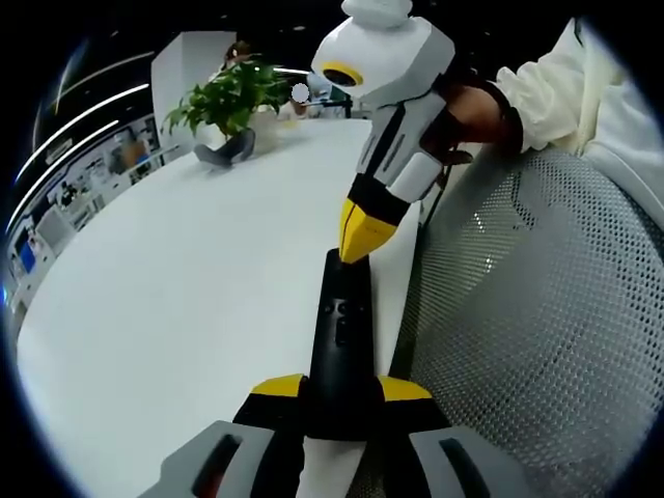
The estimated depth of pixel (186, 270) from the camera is nineteen centimetres.
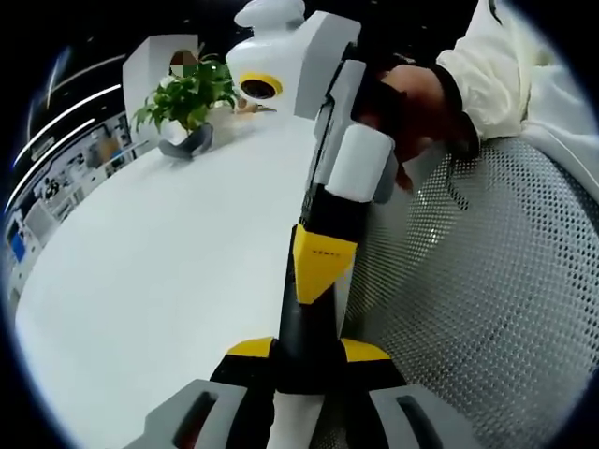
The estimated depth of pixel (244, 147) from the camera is forty-seven centimetres.
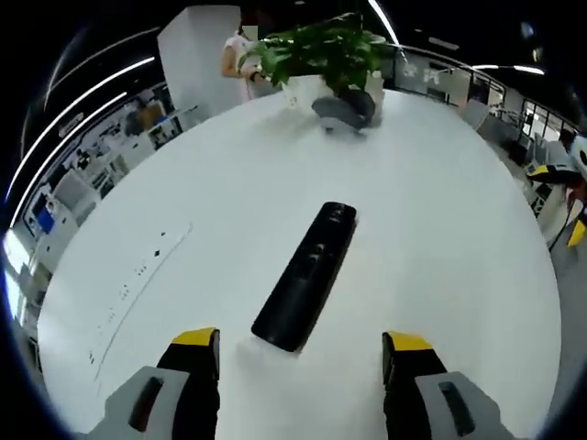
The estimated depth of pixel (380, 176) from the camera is twenty-five centimetres.
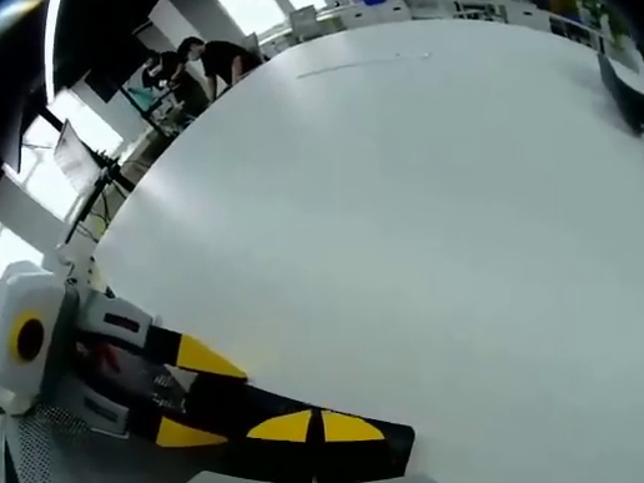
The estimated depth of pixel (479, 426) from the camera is nine centimetres.
